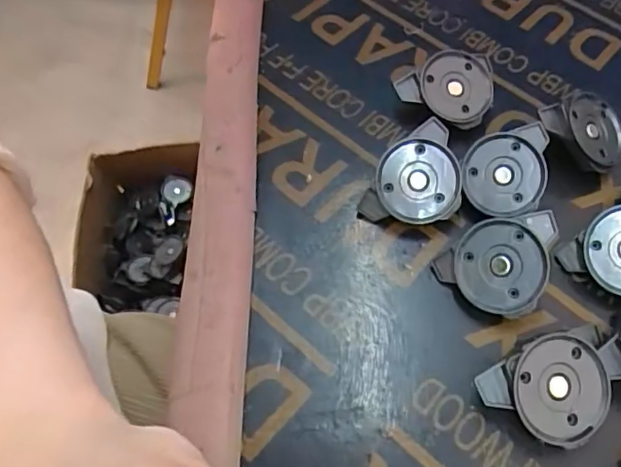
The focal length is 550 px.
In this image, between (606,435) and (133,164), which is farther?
(133,164)

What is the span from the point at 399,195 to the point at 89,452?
16.2 centimetres

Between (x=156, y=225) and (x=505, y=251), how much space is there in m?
0.73

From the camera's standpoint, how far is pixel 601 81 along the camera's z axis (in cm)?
31.2

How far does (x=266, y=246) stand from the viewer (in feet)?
0.94

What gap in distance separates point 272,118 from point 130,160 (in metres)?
0.63

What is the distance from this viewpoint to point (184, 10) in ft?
4.61

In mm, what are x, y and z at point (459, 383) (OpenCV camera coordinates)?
(67, 66, 244)

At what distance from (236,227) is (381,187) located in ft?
0.25

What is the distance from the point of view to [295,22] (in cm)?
36.7

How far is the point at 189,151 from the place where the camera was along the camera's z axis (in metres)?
0.87

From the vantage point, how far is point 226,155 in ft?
1.01

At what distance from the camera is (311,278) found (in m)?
0.28

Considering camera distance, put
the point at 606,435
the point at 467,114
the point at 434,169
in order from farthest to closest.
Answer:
the point at 467,114
the point at 434,169
the point at 606,435

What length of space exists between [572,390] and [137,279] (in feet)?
2.43

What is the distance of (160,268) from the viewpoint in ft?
2.77

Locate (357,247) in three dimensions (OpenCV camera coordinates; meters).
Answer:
(0.025, 0.006, 0.280)

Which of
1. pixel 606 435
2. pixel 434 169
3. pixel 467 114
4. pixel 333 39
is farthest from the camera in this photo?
pixel 333 39

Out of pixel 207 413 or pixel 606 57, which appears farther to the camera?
pixel 606 57

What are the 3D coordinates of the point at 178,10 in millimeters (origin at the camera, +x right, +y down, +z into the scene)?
(-318, -556, 1411)

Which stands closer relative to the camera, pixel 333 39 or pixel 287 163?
pixel 287 163

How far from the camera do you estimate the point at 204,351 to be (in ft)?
0.83

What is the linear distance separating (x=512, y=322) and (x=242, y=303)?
127 millimetres
